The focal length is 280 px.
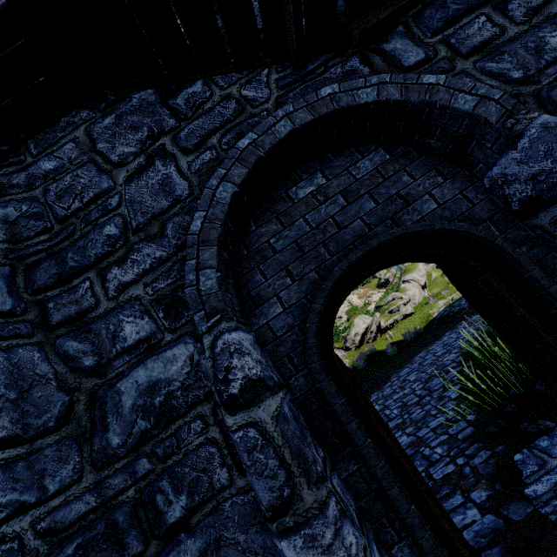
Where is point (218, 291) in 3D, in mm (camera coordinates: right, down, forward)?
(-511, 108, 2387)

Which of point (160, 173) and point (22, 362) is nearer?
point (22, 362)

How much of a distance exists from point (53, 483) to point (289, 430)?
66.2 inches

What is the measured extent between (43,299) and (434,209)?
3.93 meters

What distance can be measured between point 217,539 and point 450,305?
17.2m

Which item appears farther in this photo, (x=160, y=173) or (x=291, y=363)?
(x=160, y=173)

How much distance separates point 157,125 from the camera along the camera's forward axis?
3055 millimetres

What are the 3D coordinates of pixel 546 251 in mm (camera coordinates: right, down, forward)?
(2497, -247, 2590)

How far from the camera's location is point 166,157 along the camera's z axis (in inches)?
115

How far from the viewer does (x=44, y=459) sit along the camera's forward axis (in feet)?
6.51

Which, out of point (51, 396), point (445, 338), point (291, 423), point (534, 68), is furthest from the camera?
point (445, 338)

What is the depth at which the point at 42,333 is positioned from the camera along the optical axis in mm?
2475

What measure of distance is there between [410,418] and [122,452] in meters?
6.24

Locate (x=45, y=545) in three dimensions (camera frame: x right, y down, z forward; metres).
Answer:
(-1.44, 1.65, 1.72)

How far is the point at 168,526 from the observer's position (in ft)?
6.81

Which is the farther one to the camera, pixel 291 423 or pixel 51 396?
pixel 51 396

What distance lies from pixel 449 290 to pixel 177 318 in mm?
22885

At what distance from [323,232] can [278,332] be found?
1153mm

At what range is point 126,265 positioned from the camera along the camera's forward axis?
268 centimetres

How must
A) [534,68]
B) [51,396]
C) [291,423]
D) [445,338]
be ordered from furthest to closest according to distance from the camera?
[445,338] → [534,68] → [51,396] → [291,423]

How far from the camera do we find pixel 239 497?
6.72 ft

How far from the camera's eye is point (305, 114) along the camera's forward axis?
2682 mm

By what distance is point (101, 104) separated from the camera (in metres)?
3.26
